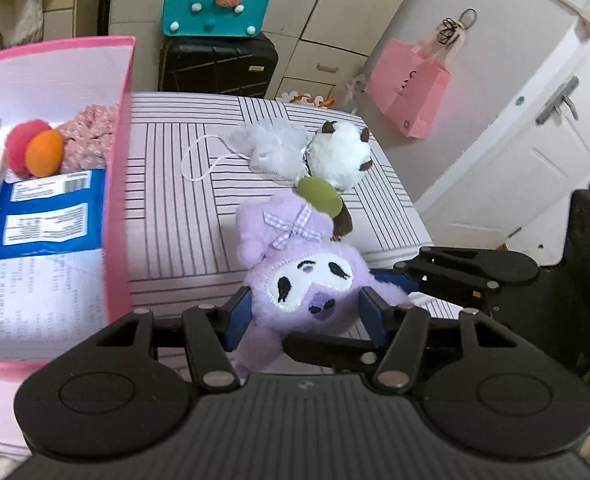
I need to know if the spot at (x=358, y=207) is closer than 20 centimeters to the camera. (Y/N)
N
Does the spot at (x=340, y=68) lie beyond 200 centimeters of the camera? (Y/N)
N
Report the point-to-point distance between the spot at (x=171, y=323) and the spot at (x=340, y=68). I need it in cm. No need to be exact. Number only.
131
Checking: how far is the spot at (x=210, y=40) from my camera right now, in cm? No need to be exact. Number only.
69
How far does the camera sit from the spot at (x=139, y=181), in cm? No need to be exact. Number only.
27
